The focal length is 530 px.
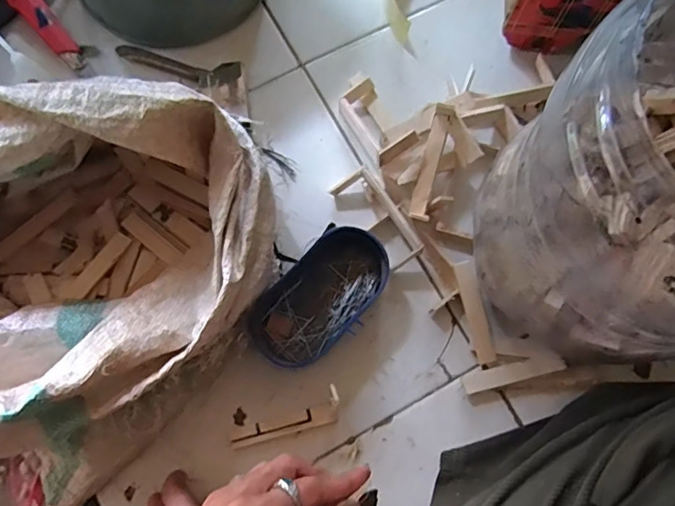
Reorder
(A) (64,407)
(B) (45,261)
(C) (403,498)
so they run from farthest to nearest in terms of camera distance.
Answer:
(B) (45,261) > (C) (403,498) > (A) (64,407)

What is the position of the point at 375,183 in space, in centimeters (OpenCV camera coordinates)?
(4.1, -7.5, 56.4)

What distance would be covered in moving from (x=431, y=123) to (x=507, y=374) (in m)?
0.27

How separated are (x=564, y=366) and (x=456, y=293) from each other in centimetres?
12.8

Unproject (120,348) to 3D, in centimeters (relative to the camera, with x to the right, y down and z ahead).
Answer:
(-17.4, 7.6, 42.3)

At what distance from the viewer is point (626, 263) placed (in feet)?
1.44

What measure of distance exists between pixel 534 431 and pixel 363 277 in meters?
0.23

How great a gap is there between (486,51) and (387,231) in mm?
259

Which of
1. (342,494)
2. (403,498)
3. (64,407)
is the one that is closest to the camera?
(342,494)

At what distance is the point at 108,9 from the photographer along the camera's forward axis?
0.59 metres

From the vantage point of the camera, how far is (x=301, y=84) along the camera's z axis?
0.62 meters

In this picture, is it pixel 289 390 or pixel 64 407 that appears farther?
pixel 289 390

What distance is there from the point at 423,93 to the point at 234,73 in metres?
0.22

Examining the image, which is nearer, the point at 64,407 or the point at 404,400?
the point at 64,407

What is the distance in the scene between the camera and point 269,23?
63.4 centimetres

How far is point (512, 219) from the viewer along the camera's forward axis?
0.44m

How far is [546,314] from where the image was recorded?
0.44 metres

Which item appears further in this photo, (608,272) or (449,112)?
(449,112)

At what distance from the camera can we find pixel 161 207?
554 millimetres

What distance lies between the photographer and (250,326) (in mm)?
535

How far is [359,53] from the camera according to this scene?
2.079ft

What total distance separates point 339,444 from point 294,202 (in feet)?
0.85

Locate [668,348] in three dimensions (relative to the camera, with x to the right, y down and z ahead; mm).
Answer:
(272, 78, 433)
